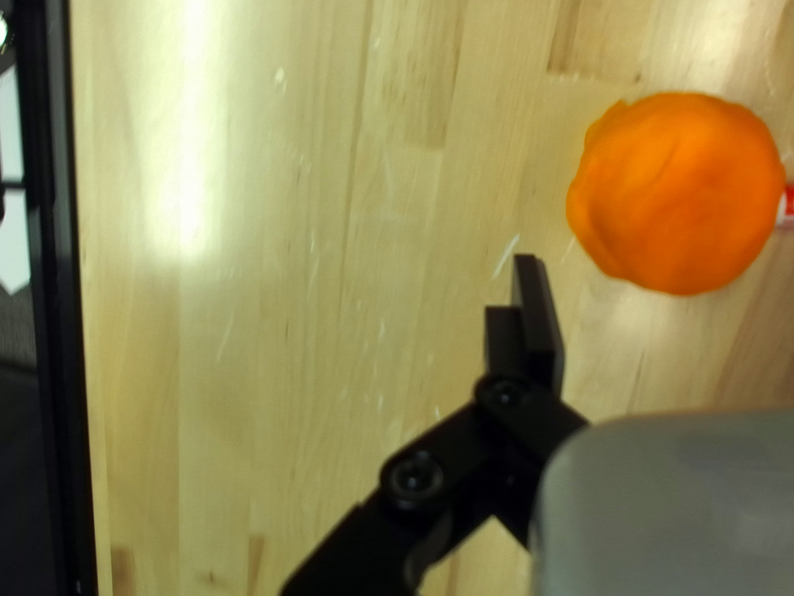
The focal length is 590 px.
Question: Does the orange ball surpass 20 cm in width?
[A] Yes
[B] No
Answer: [B] No

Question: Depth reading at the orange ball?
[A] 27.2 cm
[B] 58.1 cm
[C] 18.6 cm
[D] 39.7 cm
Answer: [C] 18.6 cm

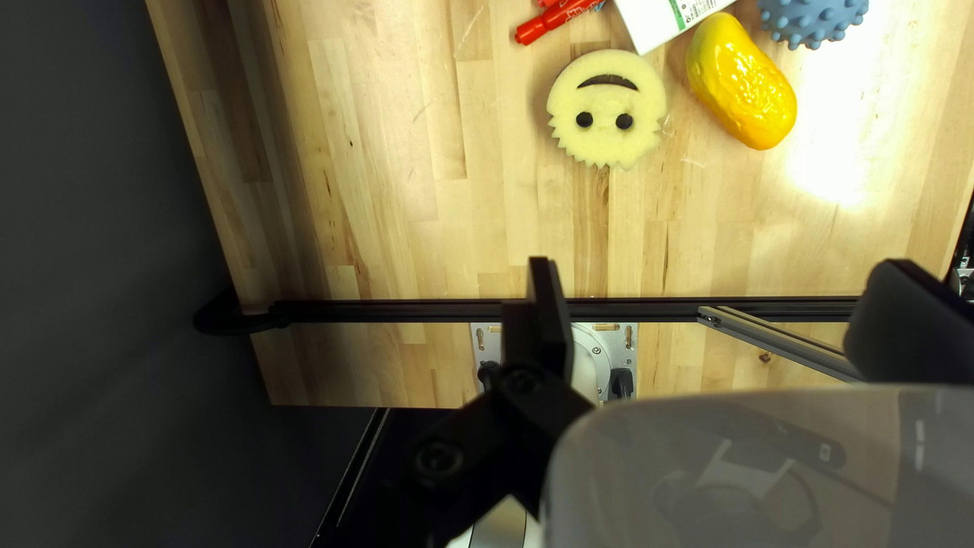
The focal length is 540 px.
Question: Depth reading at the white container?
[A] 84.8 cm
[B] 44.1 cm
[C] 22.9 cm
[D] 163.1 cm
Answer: [B] 44.1 cm

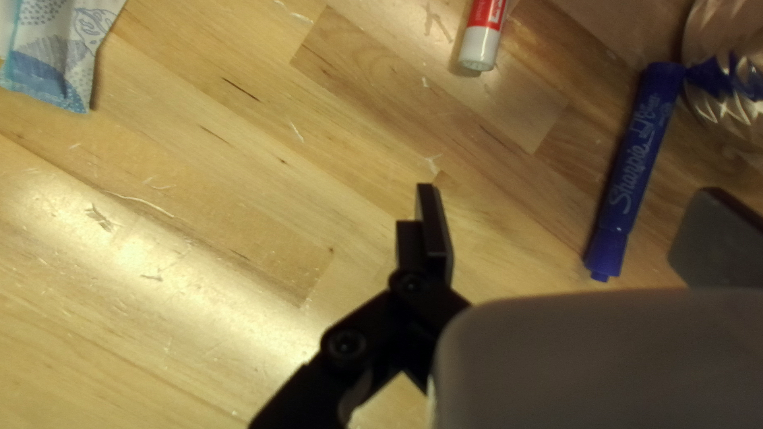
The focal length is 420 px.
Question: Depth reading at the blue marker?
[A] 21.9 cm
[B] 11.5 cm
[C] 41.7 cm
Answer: [A] 21.9 cm

